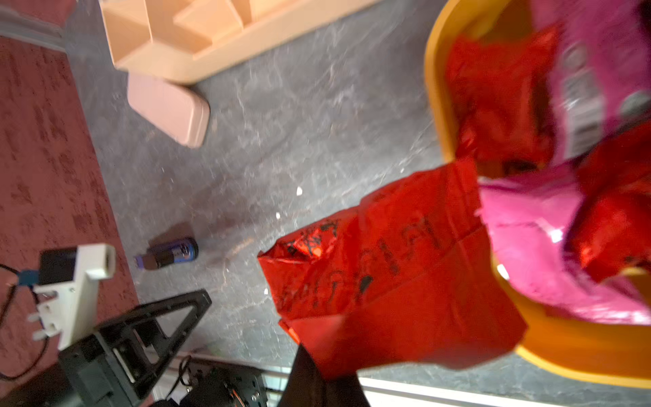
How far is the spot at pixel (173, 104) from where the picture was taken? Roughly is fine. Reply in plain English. Around 33 cm.
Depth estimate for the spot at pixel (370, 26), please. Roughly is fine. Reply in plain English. The spot at pixel (370, 26) sits about 23 cm away.
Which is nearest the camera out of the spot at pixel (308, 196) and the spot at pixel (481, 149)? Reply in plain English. The spot at pixel (481, 149).
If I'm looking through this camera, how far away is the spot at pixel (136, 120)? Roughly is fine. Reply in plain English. Its depth is about 43 cm.
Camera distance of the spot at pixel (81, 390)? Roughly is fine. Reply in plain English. Around 18 cm.
